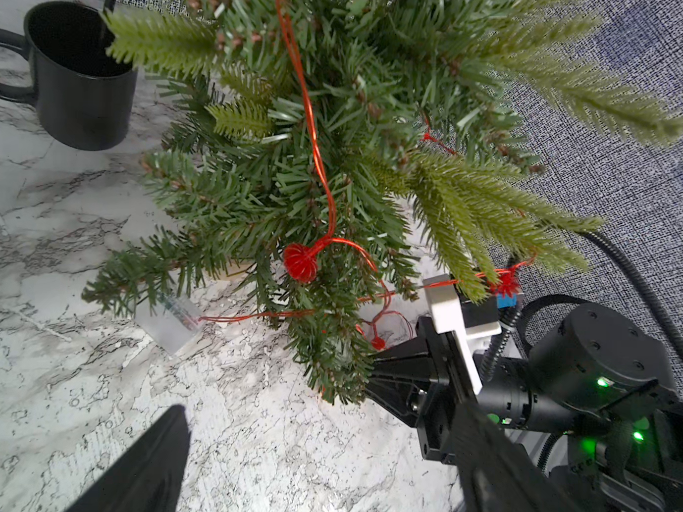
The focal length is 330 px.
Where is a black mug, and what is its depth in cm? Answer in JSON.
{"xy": [78, 94], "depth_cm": 27.9}
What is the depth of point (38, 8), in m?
0.268
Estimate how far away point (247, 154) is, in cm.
17.9
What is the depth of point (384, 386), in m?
0.288
